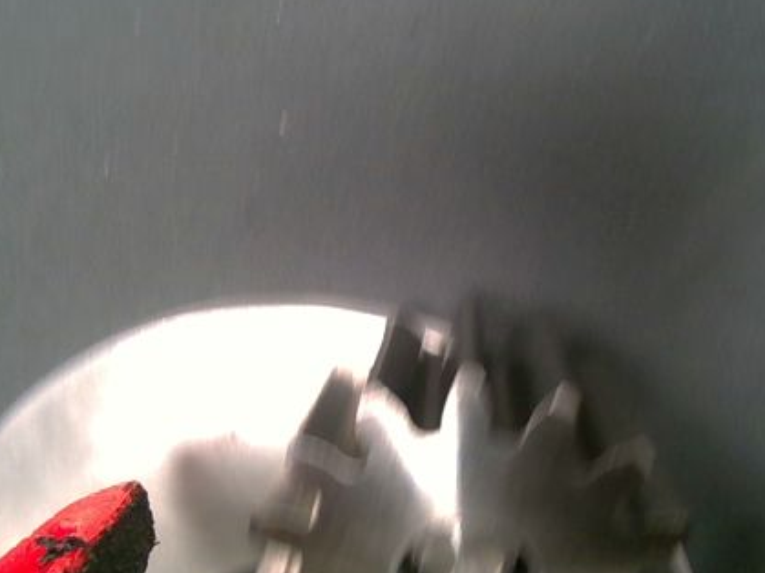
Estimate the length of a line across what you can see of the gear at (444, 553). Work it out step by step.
Physical size ≈ 4.7 cm
Opposite edges: (264, 549), (668, 560)
Size in the image = √((668 − 264)² + (560 − 549)²) = 404 px
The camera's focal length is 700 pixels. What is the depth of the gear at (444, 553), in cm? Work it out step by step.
Distance = focal length × physical size ÷ size in the image = 700 × 4.7 ÷ 404 = 8.1 cm
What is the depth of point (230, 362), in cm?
11.1
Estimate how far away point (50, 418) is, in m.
0.116
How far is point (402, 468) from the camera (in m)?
0.078
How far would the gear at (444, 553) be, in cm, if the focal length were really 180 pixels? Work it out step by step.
Distance = focal length × physical size ÷ size in the image = 180 × 4.7 ÷ 404 = 2.1 cm
